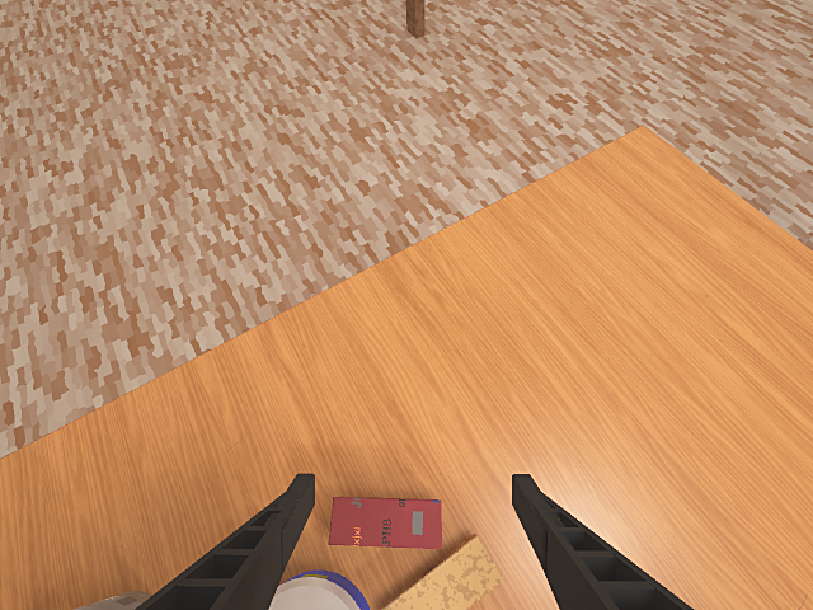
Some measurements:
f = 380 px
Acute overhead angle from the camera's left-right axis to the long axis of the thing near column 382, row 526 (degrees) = 2
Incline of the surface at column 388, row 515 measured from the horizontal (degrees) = 0
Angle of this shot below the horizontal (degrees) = 63
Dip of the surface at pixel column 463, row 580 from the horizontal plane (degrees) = 0
